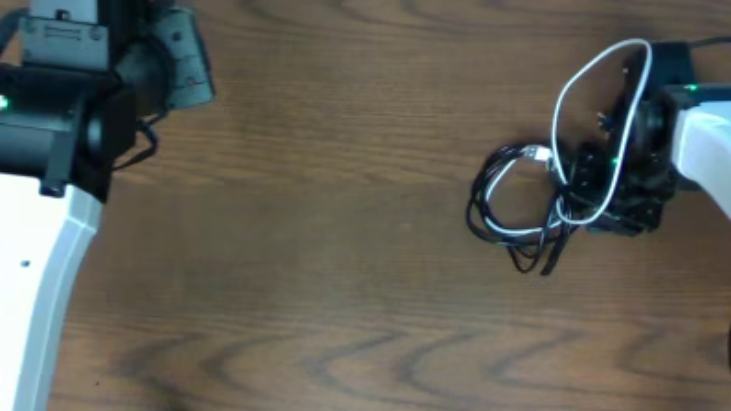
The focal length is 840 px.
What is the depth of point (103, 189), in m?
0.459
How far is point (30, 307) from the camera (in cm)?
41.0
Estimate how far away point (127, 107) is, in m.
0.466
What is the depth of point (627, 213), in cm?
84.4
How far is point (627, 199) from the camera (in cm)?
81.7
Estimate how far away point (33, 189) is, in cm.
41.4
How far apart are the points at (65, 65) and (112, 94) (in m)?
0.044
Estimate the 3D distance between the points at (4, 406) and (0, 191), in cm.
10.5
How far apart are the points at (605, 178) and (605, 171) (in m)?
0.008
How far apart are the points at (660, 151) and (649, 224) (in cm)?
16.3
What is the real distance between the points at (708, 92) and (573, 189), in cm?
18.3
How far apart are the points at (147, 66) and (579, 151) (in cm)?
48.5
